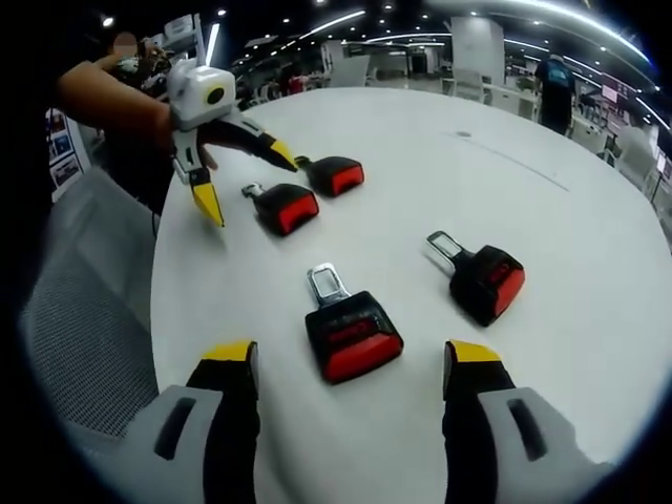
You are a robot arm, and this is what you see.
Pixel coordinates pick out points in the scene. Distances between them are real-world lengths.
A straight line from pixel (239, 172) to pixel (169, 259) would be 24 cm long.
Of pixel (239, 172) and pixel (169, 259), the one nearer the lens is pixel (169, 259).
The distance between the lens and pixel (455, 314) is 15 cm.
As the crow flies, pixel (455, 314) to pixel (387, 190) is 18 cm.
